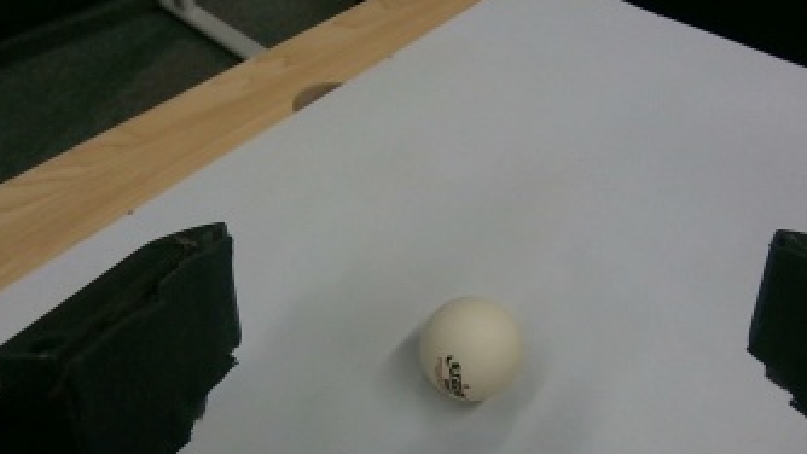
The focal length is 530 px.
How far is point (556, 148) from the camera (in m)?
0.321
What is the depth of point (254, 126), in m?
0.350
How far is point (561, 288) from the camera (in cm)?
25.2
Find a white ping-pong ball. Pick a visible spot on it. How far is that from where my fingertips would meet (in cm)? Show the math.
Where the fingertips would meet: at (489, 263), depth: about 11.4 cm
White ping-pong ball: at (472, 341), depth: about 18.9 cm
Ahead = object depth - fingertip depth = 18.9 - 11.4 = 7.5 cm
Right of the fingertips: about 0.0 cm
Down from the fingertips: about 3.3 cm
Total distance = sqrt(ahead^2 + right^2 + down^2) = sqrt(7.5^2 + 0.0^2 + 3.3^2) = 8.2 cm
